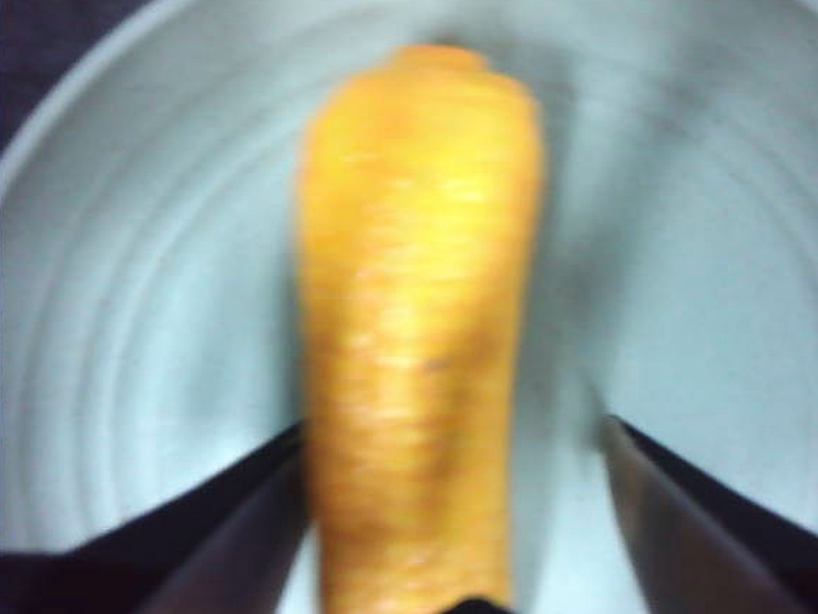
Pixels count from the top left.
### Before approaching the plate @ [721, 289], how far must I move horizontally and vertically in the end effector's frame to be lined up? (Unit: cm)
5.3 right, 2.8 up

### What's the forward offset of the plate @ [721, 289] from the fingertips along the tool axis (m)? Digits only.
0.011

